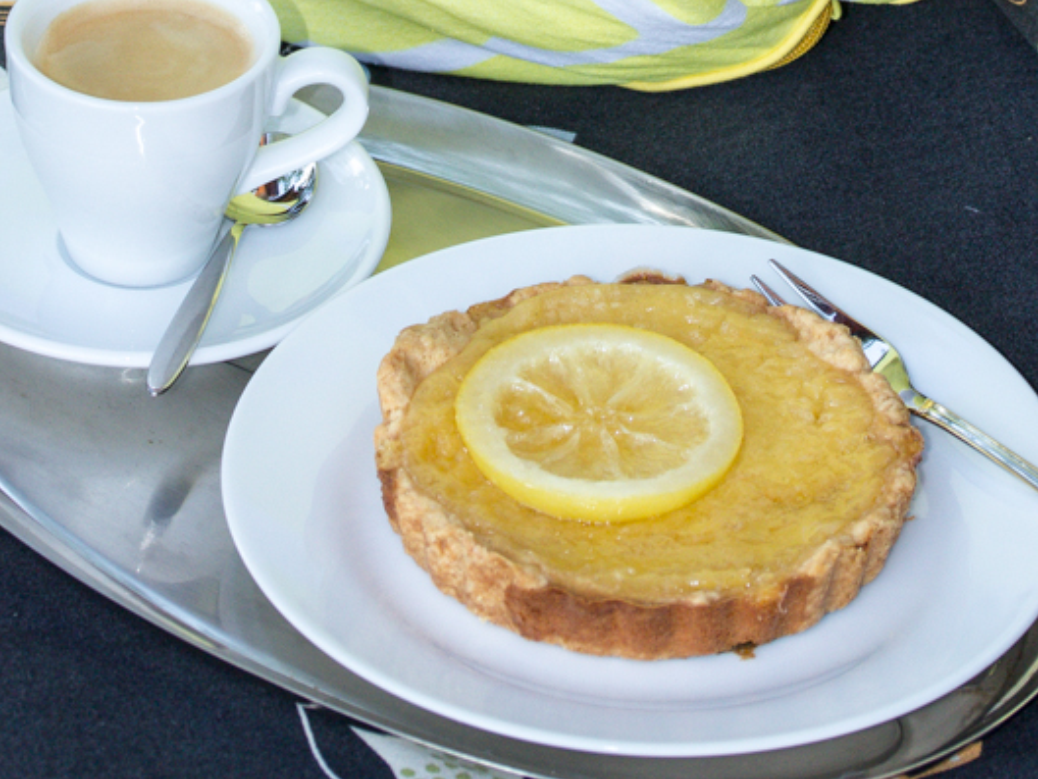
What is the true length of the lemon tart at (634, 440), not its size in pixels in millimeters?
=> 124
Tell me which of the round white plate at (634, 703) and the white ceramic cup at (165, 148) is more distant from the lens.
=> white ceramic cup
